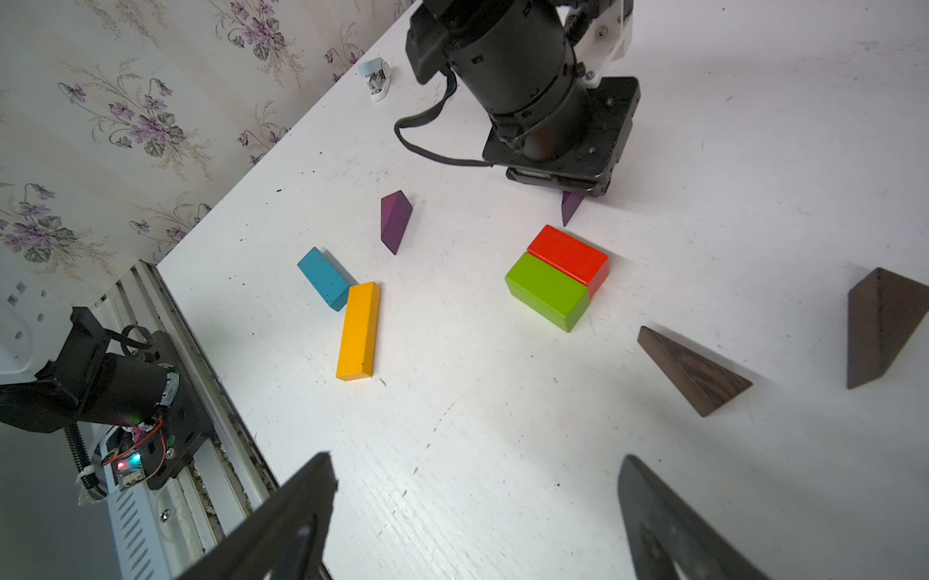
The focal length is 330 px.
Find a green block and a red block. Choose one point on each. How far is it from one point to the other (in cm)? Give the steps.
Green block: pixel (546, 288), depth ≈ 25.7 cm
Red block: pixel (556, 248), depth ≈ 26.9 cm
Difference across the image ≈ 3.3 cm
Depth difference = 26.9 − 25.7 = 1.2 cm
Straight-line distance = √(difference across the image² + depth difference²) = √(3.3² + 1.2²) = 3.5 cm
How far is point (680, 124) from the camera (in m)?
0.322
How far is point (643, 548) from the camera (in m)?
0.082
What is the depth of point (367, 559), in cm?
23.7
